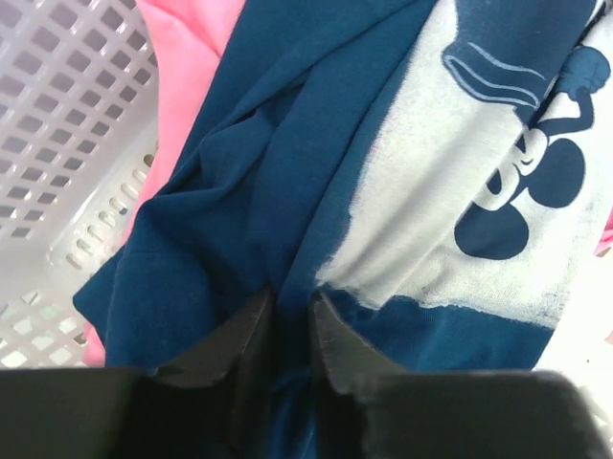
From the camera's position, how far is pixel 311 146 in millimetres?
132

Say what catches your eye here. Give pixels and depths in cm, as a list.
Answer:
- pink t-shirt (187, 43): 14.5 cm
- navy t-shirt (269, 192): 13.4 cm

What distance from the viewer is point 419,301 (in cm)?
14.9

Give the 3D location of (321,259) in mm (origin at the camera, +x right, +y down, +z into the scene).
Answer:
(3, 10, 133)

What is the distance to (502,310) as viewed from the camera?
0.150m

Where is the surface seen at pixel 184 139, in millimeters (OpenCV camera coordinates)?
(-53, -38, 153)

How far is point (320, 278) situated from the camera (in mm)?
135

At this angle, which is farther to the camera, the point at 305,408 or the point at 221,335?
the point at 305,408

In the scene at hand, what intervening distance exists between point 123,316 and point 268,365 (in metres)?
0.057

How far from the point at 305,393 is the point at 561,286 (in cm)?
11.1

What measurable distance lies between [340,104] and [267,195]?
0.042 meters

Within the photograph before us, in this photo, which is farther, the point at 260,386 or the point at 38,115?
the point at 38,115

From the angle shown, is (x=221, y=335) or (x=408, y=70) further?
(x=408, y=70)

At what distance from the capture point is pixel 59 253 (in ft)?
0.633

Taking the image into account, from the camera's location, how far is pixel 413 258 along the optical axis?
0.141 meters

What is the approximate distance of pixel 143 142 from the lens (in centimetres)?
18.9

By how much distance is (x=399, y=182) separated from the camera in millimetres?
136

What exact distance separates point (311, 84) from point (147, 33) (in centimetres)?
8.0
